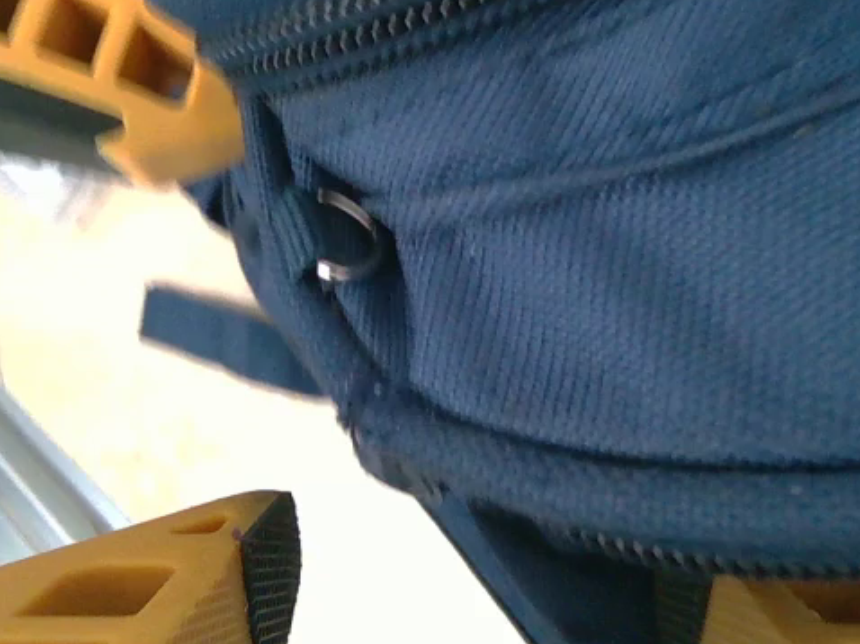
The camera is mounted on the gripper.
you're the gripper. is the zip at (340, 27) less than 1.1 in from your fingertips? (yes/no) No.
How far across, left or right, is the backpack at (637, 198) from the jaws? 0.5 in to the right.
